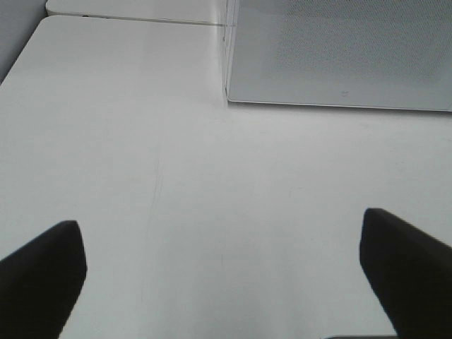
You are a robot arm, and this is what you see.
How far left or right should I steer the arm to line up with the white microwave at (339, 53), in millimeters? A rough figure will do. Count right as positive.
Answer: 159
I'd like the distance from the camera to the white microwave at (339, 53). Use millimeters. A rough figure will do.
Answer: 468
